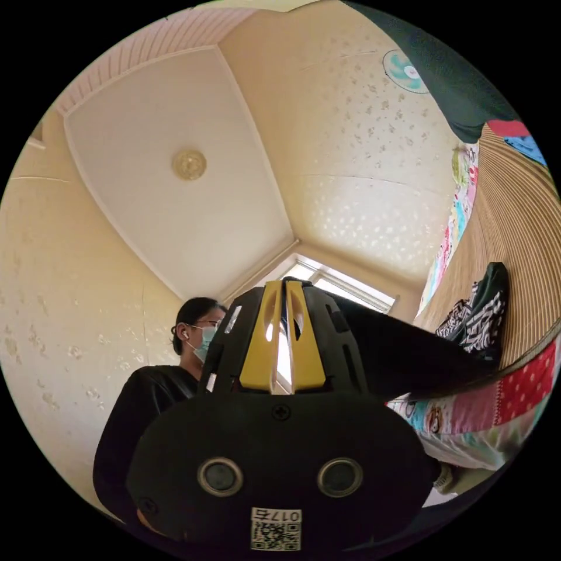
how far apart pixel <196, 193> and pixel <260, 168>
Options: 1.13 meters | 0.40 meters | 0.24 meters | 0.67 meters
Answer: 1.13 meters
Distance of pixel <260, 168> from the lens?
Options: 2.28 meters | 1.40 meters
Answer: 2.28 meters
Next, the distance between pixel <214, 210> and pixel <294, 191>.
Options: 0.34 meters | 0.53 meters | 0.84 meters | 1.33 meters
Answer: 1.33 meters
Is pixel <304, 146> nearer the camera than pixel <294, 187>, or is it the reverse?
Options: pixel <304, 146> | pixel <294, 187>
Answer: pixel <304, 146>
